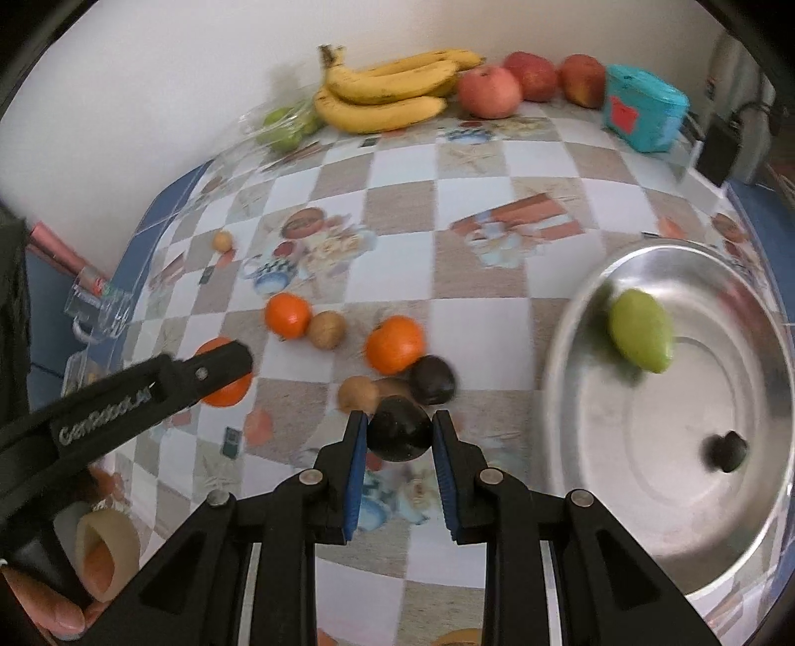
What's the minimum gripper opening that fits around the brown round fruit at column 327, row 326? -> 2.5 centimetres.
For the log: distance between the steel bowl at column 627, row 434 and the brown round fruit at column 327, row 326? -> 20.0 centimetres.
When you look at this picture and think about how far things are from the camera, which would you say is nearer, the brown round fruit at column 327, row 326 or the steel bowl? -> The steel bowl.
